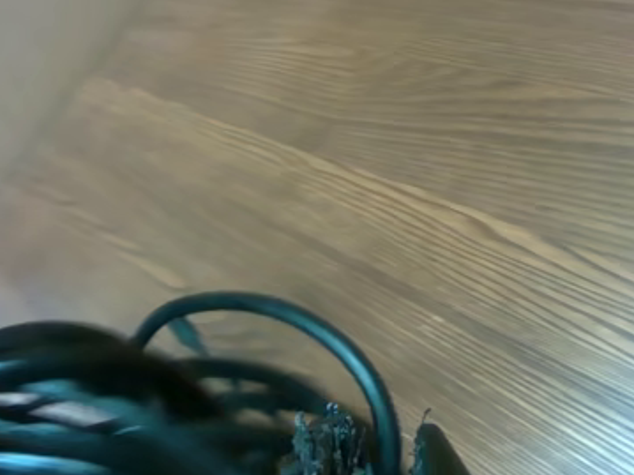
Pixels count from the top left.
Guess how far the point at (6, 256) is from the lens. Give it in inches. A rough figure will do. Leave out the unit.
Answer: 30
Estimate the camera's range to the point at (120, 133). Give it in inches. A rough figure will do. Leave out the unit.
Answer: 30
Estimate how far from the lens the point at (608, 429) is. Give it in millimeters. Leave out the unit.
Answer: 300
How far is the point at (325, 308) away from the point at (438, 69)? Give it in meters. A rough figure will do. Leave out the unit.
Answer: 0.23
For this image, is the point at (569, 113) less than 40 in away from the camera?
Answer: Yes.
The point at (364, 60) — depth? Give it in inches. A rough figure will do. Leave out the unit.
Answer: 22
